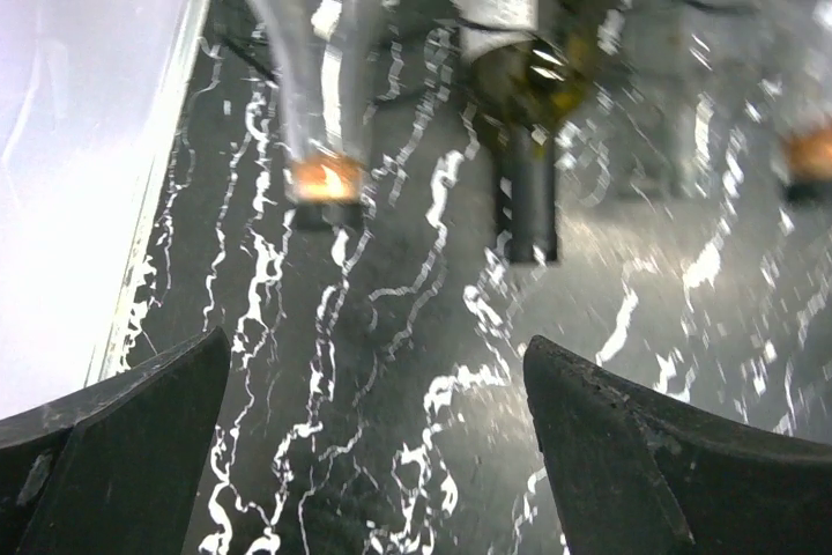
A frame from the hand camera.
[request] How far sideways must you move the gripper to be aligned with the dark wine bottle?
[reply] right 80 millimetres
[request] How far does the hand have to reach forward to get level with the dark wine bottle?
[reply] 174 millimetres
